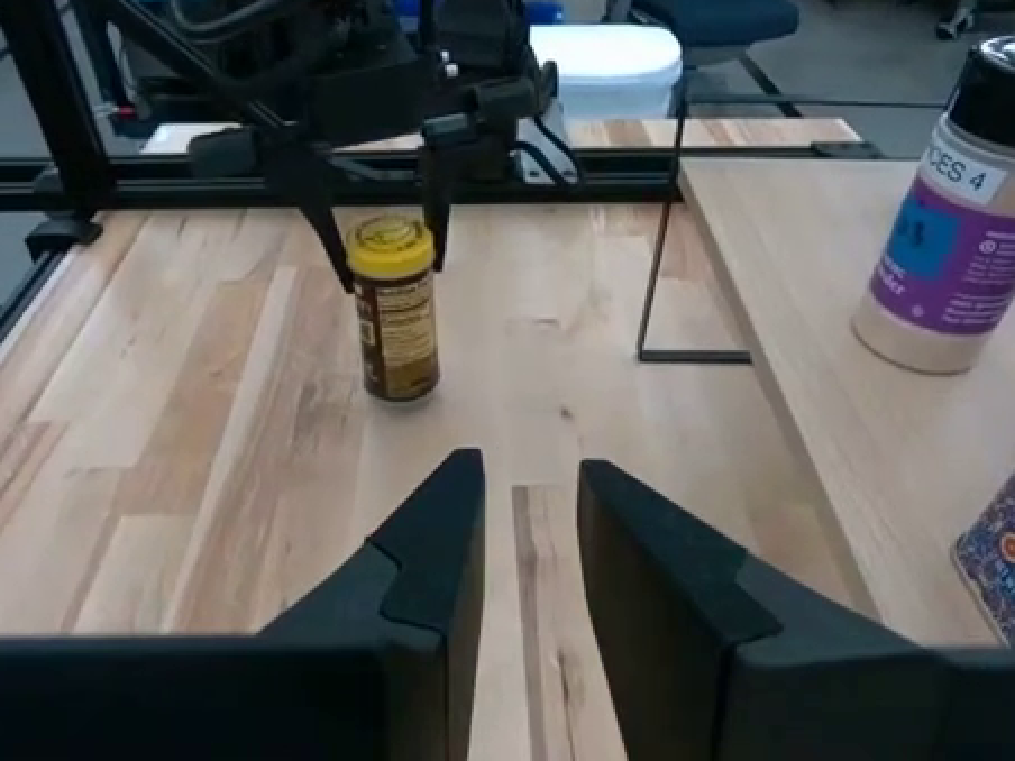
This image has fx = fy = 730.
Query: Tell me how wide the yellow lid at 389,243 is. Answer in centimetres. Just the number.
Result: 4.7
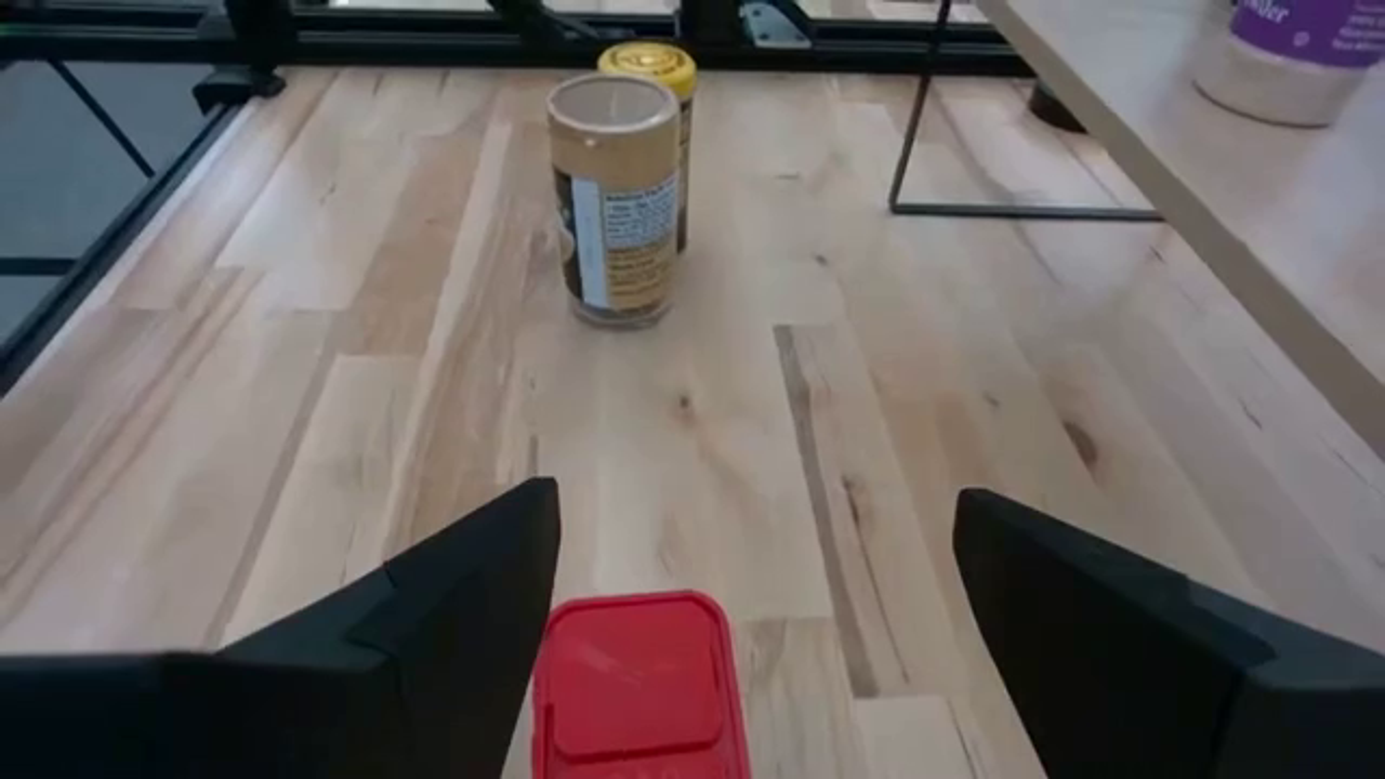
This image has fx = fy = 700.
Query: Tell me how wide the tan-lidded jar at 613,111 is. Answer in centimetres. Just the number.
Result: 5.3
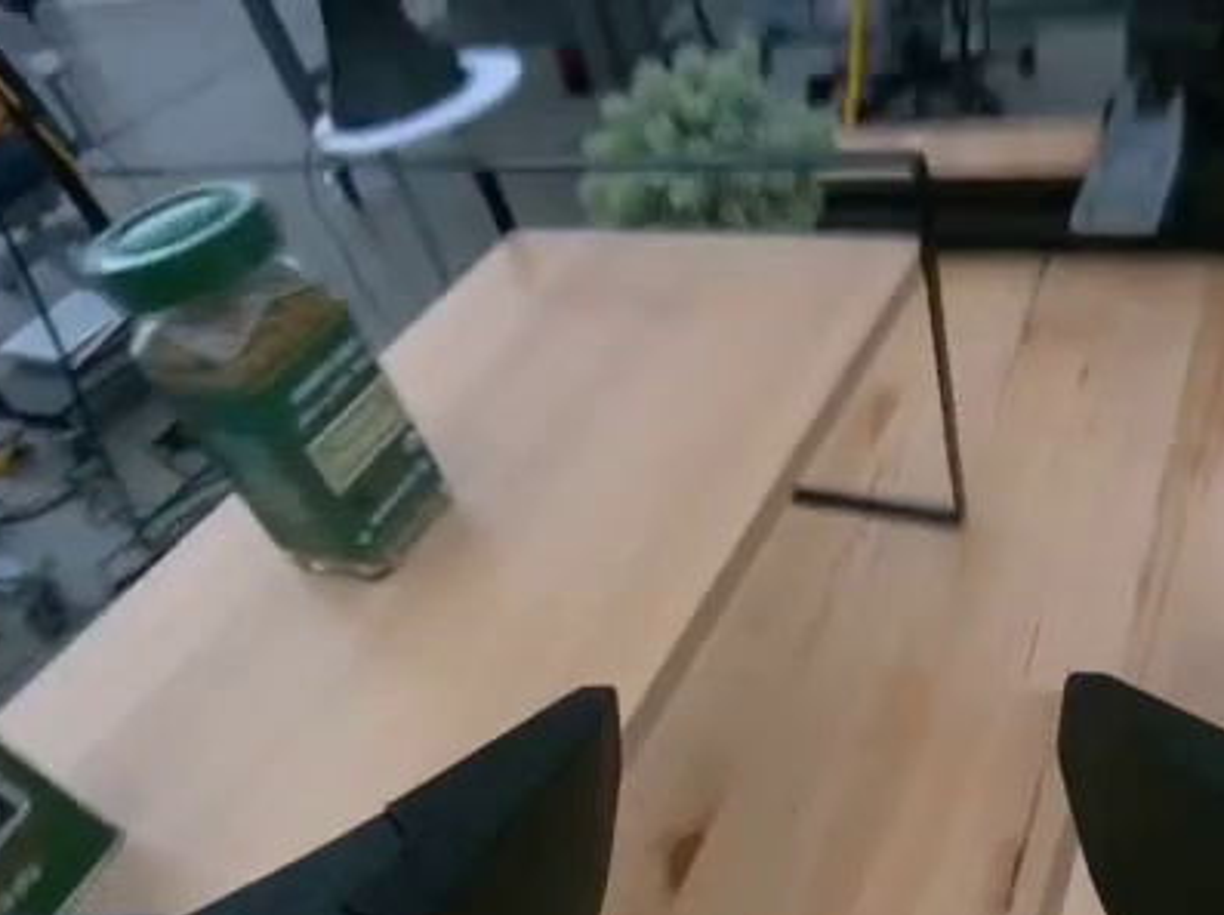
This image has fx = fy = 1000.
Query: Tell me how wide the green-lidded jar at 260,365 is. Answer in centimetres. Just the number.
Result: 4.9
